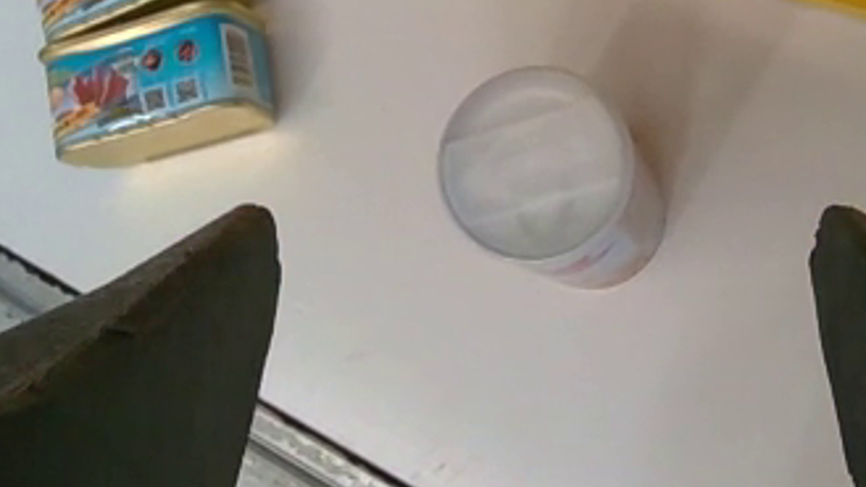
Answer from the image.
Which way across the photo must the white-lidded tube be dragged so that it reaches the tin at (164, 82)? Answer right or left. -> left
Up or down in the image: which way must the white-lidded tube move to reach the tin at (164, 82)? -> up
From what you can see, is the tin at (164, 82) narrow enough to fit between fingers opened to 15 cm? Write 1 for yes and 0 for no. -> 1
